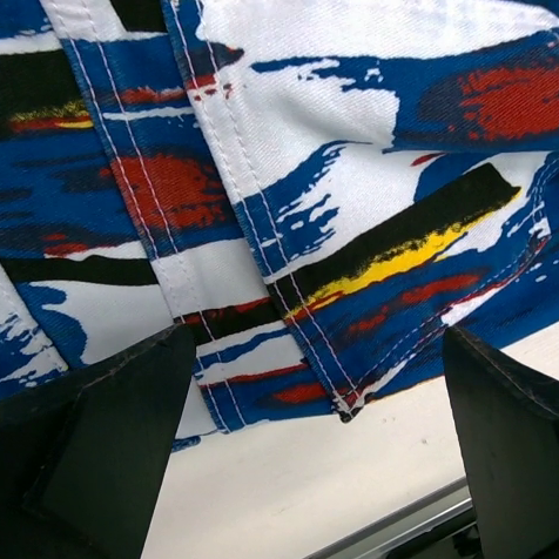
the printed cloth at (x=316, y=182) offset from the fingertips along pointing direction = 29 mm
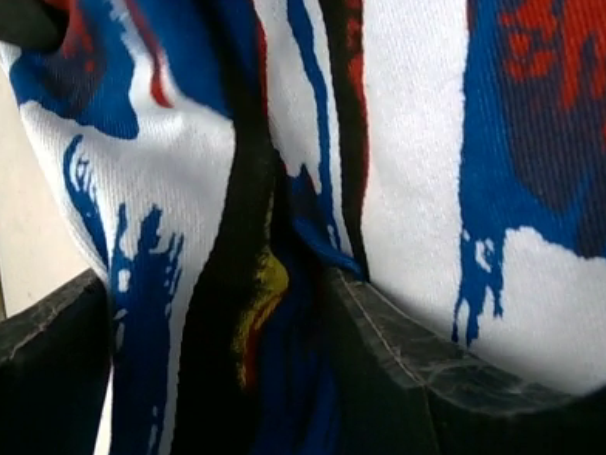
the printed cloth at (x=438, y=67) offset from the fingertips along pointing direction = 10 mm
